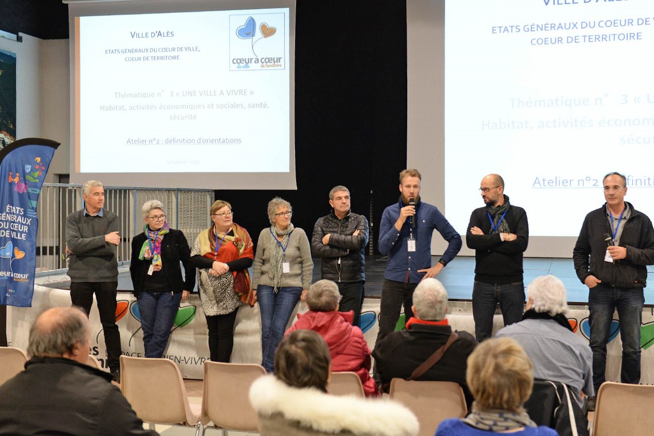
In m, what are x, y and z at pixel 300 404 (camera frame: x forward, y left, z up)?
(1.73, 0.07, -0.50)

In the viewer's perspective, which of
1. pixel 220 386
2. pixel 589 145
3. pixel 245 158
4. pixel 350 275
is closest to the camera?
pixel 220 386

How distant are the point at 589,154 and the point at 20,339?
5459mm

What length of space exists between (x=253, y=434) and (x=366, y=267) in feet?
11.9

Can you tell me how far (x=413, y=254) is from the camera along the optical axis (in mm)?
4200

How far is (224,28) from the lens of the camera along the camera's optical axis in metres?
7.75

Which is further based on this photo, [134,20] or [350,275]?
[134,20]

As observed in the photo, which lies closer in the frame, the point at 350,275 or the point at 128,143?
the point at 350,275

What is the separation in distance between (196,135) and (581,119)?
4.38 meters

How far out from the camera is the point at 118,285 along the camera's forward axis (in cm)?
544

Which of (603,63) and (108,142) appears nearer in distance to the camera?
(603,63)

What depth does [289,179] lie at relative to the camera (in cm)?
772

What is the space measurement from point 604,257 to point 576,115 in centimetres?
275

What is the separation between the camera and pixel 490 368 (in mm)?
1626

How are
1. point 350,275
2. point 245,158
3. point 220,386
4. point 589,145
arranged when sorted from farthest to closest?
point 245,158 > point 589,145 > point 350,275 > point 220,386

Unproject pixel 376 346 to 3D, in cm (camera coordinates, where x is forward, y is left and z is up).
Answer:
(279, -21, -56)

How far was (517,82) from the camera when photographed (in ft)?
21.1

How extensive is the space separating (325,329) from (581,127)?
4310 millimetres

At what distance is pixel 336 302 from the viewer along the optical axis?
10.1ft

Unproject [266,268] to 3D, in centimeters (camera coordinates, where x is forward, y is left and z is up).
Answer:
(437, 41, -35)

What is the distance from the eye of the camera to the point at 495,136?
6.49m

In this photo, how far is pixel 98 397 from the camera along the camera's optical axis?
1.73 meters

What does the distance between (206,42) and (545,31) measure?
3.93 meters
